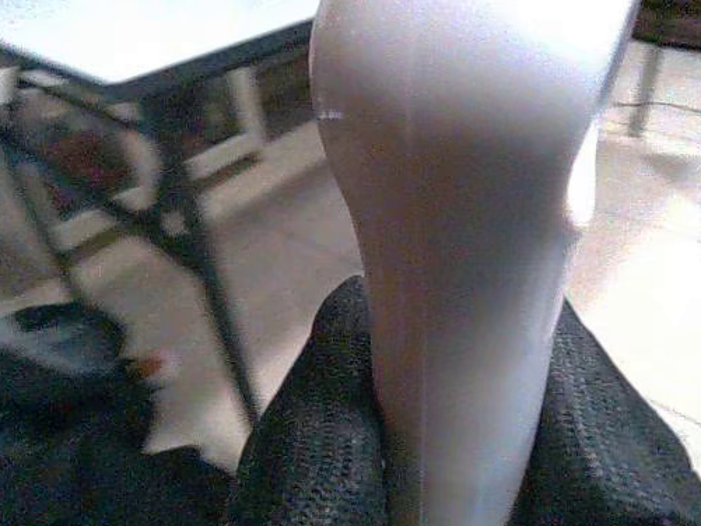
1. In this picture, how far from the camera is the surface at column 571, row 379? In cm, please.
It's roughly 6.4 centimetres from the lens.
2. What's the distance between the surface at column 417, row 491 and the surface at column 571, row 379? In cm, please.
My estimate is 2.2 centimetres.
3. Which one is more in the foreground, the surface at column 344, row 453 or the surface at column 142, row 67?
Pretty sure it's the surface at column 344, row 453.
4. Say the depth of the surface at column 417, row 491. In cm, please.
Somewhere near 6.6 centimetres.
5. Check whether the distance from the camera to the surface at column 437, row 420 is below 10 centimetres.
yes
6. How far is the surface at column 586, row 371 from me, looking through this camera? In cm, please.
Roughly 6.6 centimetres from the viewpoint.
7. Is the surface at column 434, row 491 in excess of 13 centimetres from the lens?
no
8. How much distance lies between the surface at column 142, row 67 and the surface at column 437, row 420, point to point? In cm, please.
Around 46.3 centimetres, point to point.
